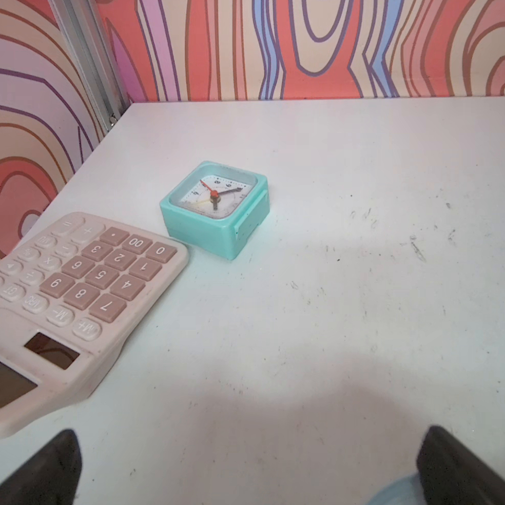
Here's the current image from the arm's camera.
The lateral move that lines the hand up with the calculator at 11,351 is 124 mm left.
Aiming the tool tip at the teal clock at 216,207 without moving forward requires 20 mm left and 6 mm up.
The calculator at 11,351 lies ahead of the gripper tips, along the gripper axis, by 82 mm.
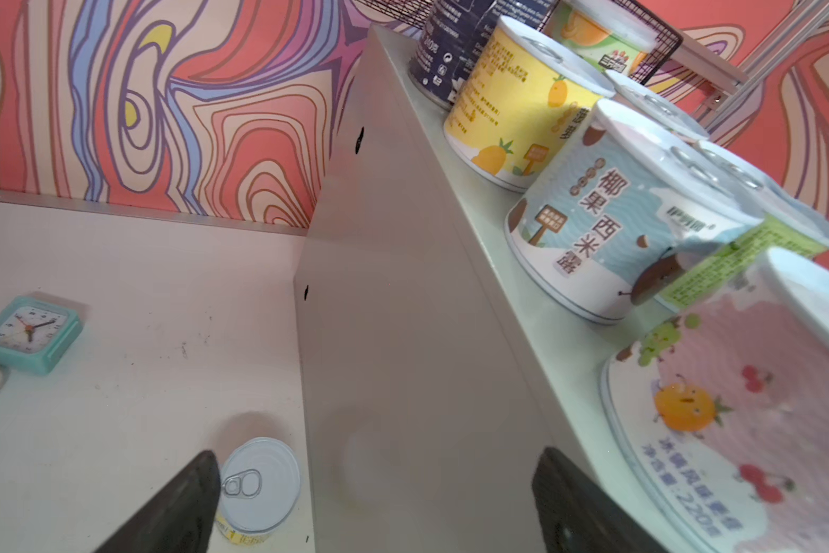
The lateral move that lines the hand up with the yellow can at 530,93 is 82 mm right.
The teal clock at 25,340 lies ahead of the gripper tips, along the gripper axis, by 235 mm.
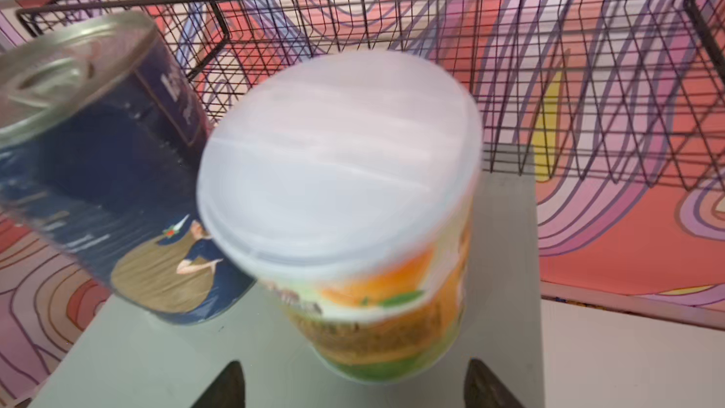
The white-lidded can at 343,157 lies ahead of the gripper tips, along the gripper axis, by 12 mm.
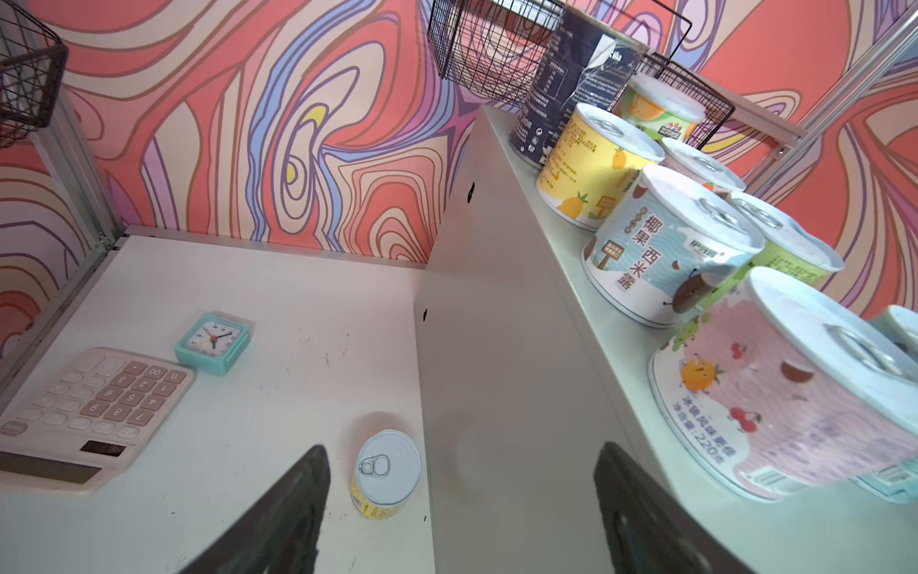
The yellow can at 387,471 lies ahead of the gripper tips, along the gripper axis, by 172 mm.
